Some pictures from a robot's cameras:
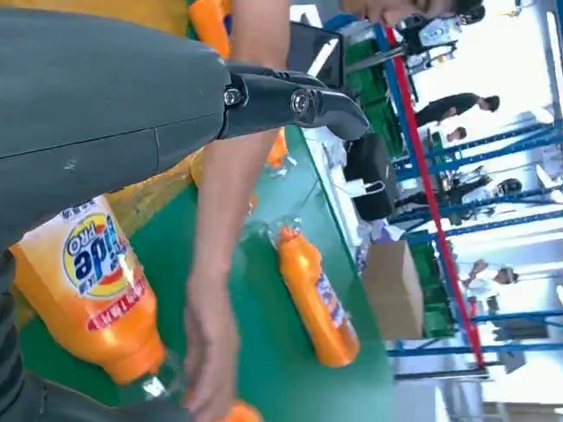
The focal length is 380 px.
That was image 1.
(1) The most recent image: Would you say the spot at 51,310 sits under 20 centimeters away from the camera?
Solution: no
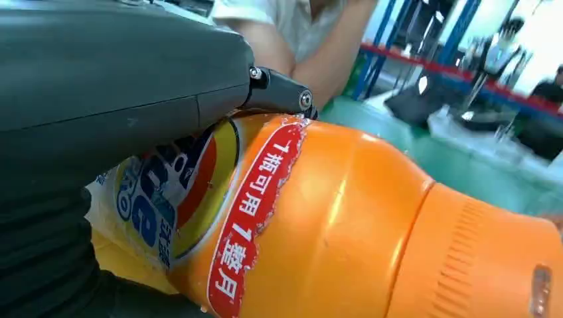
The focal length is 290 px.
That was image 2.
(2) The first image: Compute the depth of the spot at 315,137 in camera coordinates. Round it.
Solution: about 94 centimeters
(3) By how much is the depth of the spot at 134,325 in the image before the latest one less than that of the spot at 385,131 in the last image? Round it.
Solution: 34 centimeters
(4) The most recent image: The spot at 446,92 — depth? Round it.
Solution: about 72 centimeters
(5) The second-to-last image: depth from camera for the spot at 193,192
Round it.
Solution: about 50 centimeters
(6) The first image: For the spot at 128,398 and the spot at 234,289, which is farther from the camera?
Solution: the spot at 234,289
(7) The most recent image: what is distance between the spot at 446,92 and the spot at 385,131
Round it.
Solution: about 23 centimeters
